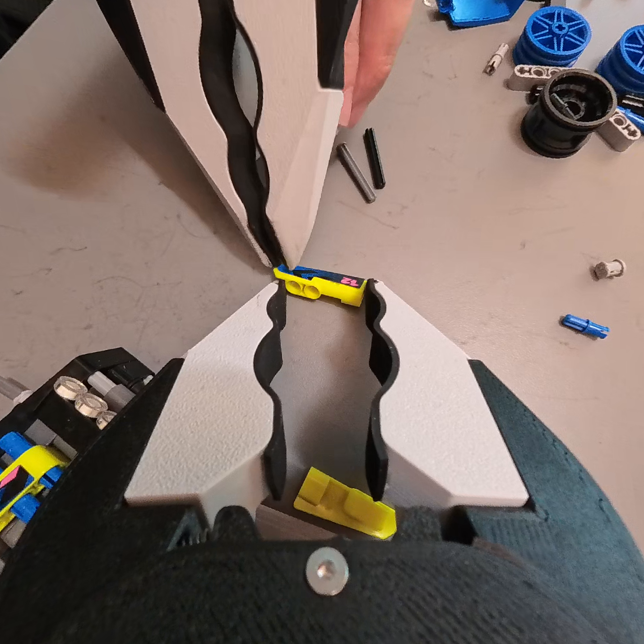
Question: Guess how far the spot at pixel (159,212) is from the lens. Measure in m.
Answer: Approximately 0.166m.

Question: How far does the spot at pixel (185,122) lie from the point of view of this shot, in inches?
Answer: I'd estimate 4.9in.

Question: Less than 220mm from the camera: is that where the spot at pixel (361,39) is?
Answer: yes

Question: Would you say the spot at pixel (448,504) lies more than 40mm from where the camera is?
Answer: yes

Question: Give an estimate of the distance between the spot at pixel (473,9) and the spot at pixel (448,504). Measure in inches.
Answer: That's roughly 9.5in.

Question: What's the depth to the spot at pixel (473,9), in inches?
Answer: Estimated at 7.5in.

